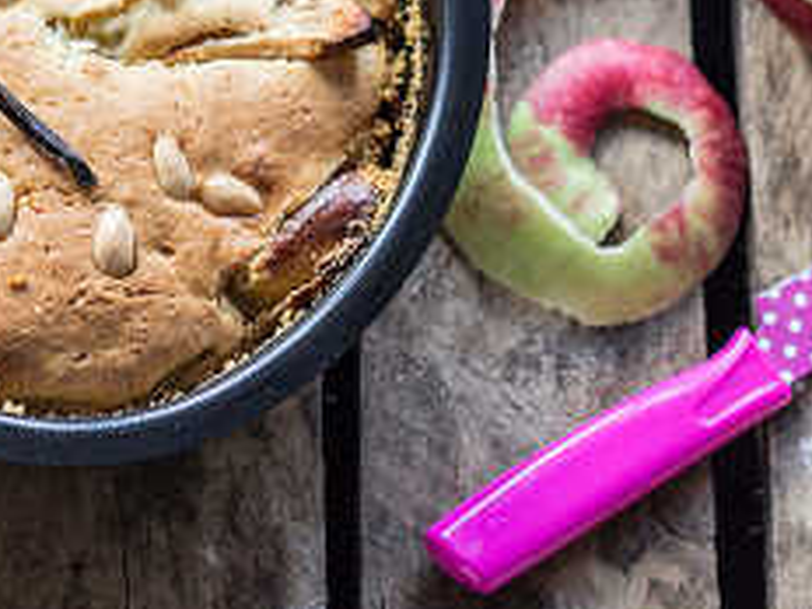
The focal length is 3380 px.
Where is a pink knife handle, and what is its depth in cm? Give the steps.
Pixel: (607, 467)
Endpoints: (442, 565), (771, 365)
Apparent size = √((771 − 442)² + (565 − 365)²) = 385 px
Real size ≈ 9.5 cm
Depth = focal length × real size / apparent size = 3380 × 9.5 / 385 = 83.4 cm
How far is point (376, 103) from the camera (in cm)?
77.7
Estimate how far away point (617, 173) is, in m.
0.865
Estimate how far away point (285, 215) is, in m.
0.767
